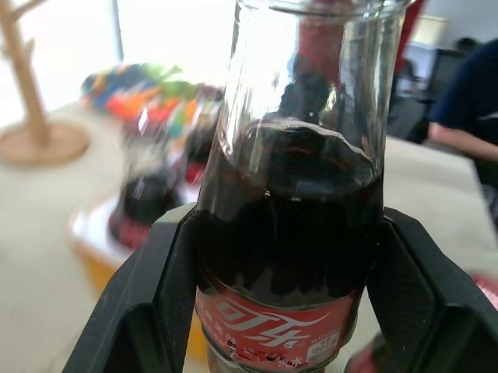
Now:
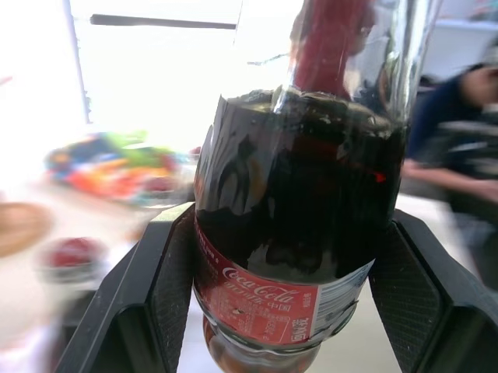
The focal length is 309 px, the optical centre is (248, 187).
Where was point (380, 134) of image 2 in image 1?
moved
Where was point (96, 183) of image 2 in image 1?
[131, 111]
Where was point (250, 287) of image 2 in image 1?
moved
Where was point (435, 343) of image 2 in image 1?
on the gripper
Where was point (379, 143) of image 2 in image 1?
moved
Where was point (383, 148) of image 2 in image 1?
moved
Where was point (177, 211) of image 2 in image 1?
on the gripper
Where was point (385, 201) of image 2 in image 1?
on the gripper
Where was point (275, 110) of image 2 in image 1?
moved
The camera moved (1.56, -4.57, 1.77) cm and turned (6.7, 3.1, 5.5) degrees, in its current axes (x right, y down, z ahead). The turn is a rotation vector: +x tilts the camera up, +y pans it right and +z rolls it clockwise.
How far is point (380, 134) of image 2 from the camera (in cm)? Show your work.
In image 1: it moved, so can't triangulate
Estimated depth ≈ 6.3 cm
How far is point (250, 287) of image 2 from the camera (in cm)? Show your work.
In image 1: it moved, so can't triangulate
Estimated depth ≈ 6.9 cm
